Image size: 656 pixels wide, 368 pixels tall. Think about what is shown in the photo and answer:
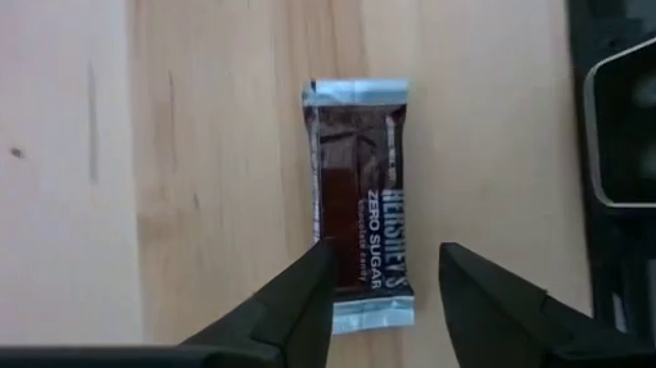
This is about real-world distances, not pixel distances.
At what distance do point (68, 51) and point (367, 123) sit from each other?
0.301 ft

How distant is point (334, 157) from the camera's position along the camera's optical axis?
12.1cm

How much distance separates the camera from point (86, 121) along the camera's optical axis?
0.416ft

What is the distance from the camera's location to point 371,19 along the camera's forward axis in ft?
0.430

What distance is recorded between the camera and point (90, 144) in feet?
0.415

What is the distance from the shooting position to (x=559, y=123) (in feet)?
0.431

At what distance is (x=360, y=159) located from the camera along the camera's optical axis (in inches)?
4.77

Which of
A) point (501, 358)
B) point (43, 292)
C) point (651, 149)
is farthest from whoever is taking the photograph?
point (43, 292)

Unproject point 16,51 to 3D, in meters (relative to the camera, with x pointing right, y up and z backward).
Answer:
(-0.092, 0.039, -0.127)

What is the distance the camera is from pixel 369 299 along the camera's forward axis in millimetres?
121

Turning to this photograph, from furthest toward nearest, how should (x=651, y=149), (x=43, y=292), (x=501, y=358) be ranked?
(x=43, y=292) → (x=651, y=149) → (x=501, y=358)

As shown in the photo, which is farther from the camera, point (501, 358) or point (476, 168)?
point (476, 168)

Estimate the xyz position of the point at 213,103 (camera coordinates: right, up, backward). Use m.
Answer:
(-0.034, 0.025, -0.128)

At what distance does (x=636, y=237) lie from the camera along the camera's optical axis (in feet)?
0.397

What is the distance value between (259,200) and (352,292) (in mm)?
39

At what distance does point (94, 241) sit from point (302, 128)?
7.0 cm

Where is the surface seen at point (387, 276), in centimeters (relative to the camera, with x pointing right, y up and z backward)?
(1.7, -2.7, -12.0)

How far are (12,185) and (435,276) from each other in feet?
0.423

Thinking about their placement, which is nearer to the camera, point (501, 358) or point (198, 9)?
point (501, 358)

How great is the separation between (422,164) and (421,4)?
5.2 cm

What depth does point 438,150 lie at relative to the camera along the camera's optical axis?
5.11 inches
